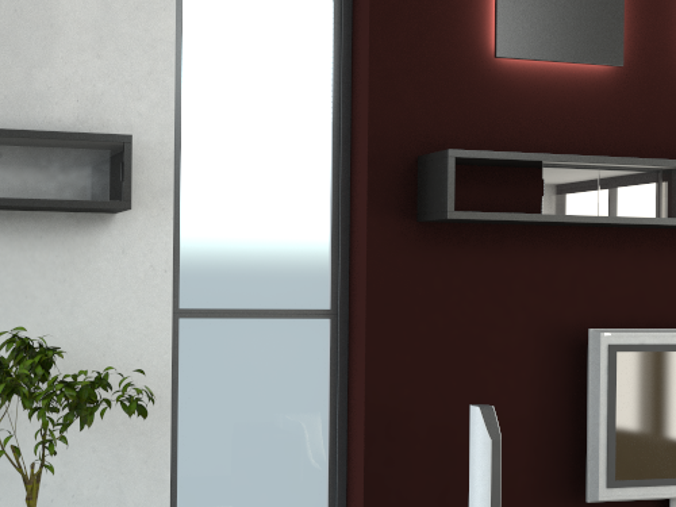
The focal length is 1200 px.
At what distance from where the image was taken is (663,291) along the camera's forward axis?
6.04 m

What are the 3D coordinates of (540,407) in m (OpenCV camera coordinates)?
(0.95, 0.73, 5.78)

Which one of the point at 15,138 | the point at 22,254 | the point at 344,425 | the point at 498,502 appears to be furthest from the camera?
the point at 344,425

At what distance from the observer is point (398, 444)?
5503 mm

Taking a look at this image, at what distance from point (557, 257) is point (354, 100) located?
1.22 meters

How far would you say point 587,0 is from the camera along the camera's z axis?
19.2 ft

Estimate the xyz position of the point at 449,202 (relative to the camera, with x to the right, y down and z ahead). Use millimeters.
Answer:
(479, -221, 5279)

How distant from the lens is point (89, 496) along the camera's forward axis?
497 cm

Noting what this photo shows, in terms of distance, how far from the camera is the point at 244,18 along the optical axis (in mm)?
5492

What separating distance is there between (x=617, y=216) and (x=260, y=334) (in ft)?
5.58

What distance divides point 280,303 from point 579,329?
1.46m

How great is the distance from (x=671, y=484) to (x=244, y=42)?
9.44ft

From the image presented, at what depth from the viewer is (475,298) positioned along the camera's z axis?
18.6 ft

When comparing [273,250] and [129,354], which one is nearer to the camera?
[129,354]

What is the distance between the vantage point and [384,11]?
5.52 m

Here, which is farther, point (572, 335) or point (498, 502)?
point (572, 335)

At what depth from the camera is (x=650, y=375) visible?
5.77 metres

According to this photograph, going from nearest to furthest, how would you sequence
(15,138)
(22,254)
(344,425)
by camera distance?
(15,138) → (22,254) → (344,425)

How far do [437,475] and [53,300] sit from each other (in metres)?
1.95

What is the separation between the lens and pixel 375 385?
17.9 ft

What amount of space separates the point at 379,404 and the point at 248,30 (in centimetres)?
181

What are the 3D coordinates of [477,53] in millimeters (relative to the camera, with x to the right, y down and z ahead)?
(643, -928, 5690)
